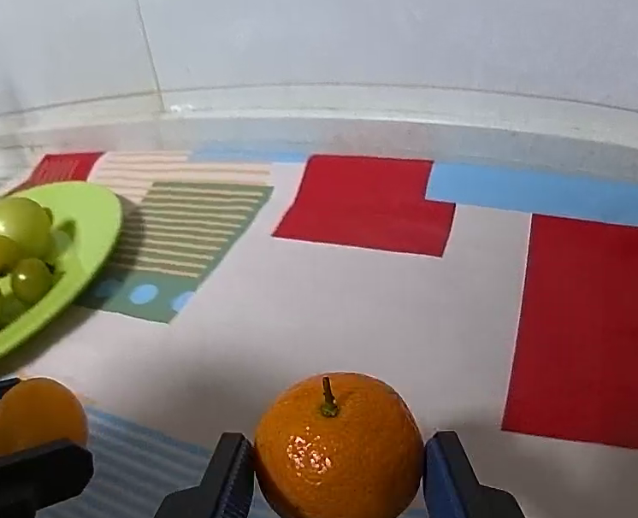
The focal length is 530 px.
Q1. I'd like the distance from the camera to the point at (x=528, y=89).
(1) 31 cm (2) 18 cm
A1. 1

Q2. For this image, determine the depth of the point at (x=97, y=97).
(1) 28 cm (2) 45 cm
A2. 2

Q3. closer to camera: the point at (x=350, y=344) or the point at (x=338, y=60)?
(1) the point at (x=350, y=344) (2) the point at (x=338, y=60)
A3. 1

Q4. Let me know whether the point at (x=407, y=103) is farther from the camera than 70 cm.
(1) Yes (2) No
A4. 2

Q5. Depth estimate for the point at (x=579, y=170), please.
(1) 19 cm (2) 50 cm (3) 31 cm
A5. 3

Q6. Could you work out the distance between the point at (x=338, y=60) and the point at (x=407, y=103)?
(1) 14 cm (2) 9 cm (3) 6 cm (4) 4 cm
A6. 3

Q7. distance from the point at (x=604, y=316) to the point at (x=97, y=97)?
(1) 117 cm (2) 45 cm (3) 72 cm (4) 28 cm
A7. 2

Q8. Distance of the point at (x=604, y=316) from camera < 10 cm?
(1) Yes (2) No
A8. 2

